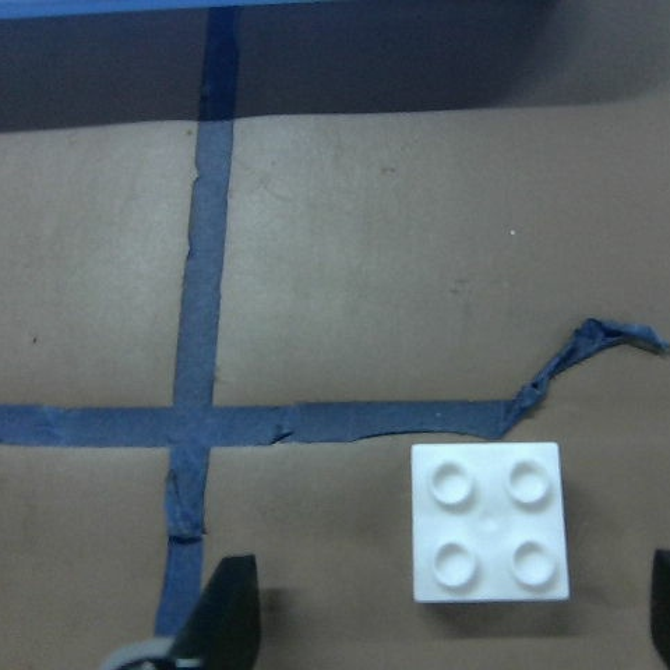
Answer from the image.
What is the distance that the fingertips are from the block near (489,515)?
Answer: 3.3 cm
